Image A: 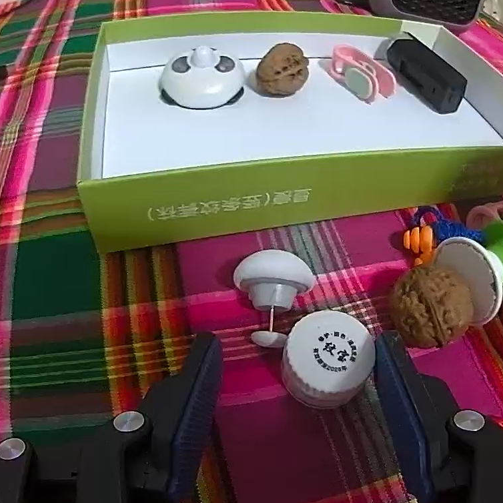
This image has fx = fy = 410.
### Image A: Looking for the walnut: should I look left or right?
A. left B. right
B.

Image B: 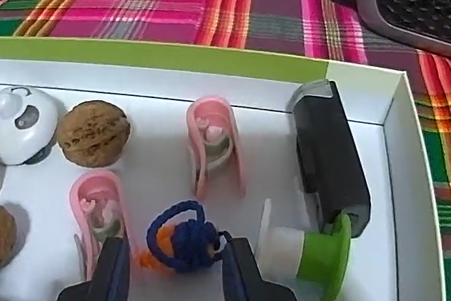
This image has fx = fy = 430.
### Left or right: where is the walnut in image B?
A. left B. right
A.

